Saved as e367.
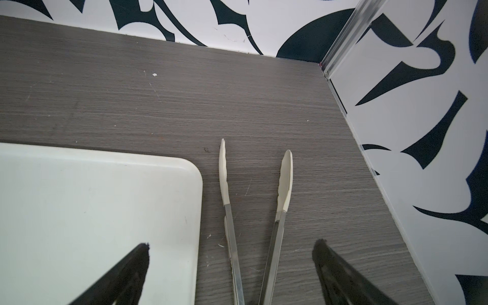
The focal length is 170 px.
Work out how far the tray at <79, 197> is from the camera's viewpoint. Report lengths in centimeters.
Around 20.1cm
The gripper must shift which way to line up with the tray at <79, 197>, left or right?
Left
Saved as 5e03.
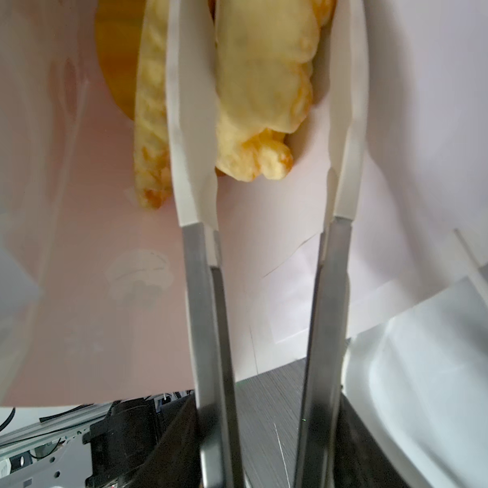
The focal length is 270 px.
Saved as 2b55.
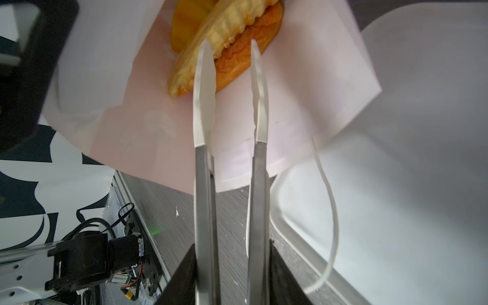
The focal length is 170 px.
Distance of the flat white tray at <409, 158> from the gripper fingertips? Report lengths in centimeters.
Around 15.4cm
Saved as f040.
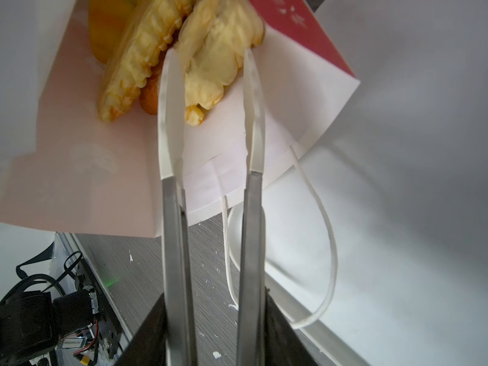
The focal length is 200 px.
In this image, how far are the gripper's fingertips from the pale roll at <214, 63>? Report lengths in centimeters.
Around 15.0cm
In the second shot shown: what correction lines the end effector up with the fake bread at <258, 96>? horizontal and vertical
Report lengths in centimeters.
Left: 0.3cm, up: 8.9cm
